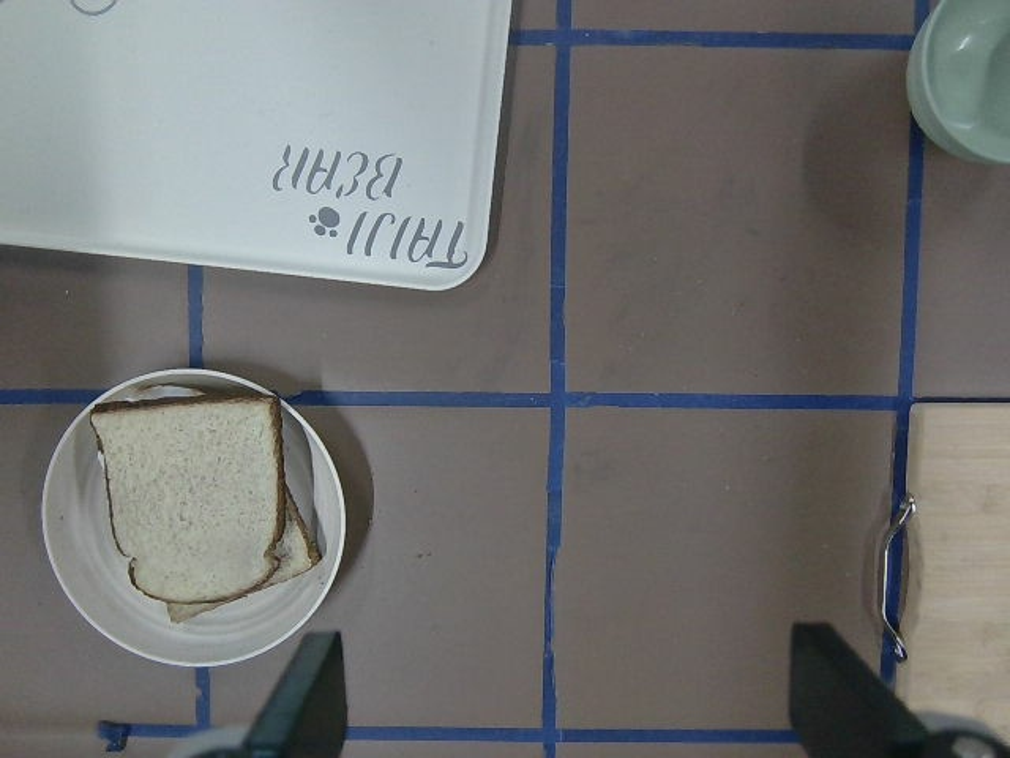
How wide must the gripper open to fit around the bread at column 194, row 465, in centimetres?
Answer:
10.5 centimetres
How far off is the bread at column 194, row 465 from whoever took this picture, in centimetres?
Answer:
46.0 centimetres
